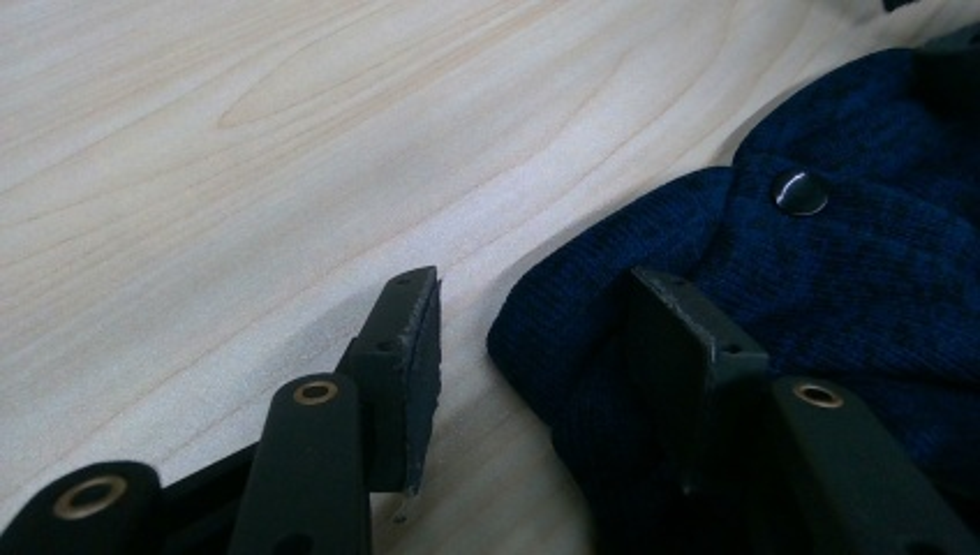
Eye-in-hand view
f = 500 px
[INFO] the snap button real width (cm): 1
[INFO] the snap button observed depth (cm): 10
